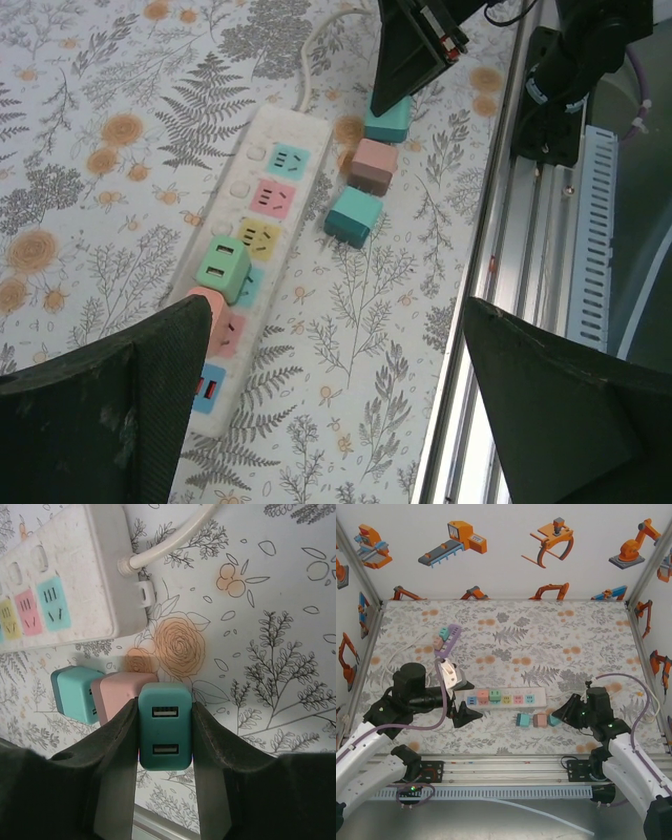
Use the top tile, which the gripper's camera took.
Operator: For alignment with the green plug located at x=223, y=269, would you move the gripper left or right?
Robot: With respect to the fingers, the green plug located at x=223, y=269 is located on the left.
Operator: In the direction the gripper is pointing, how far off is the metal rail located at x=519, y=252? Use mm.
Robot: Measured along the approach axis, the fingertips are short of the metal rail located at x=519, y=252 by 180 mm.
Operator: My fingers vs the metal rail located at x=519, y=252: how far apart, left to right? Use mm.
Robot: The side offset from the fingertips to the metal rail located at x=519, y=252 works out to 180 mm to the right.
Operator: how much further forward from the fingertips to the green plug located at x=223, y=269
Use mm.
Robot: The approach-axis offset between the TCP and the green plug located at x=223, y=269 is 98 mm.
